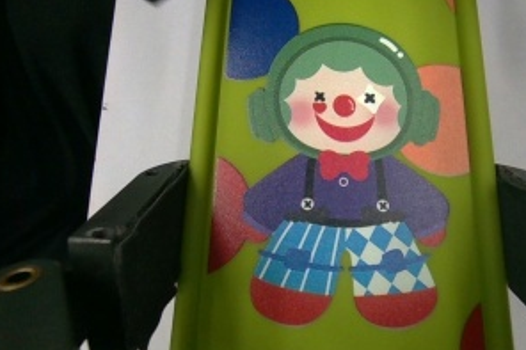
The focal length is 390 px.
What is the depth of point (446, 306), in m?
0.07
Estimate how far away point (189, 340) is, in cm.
7.3
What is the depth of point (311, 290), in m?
0.07
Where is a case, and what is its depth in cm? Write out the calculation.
Location: (342, 162)
Edges: (192, 154), (491, 154)
Apparent span = 491 - 192 = 299 px
Real span ~ 6.4 cm
Distance = focal length * real span / apparent span = 390 * 6.4 / 299 = 8.3 cm
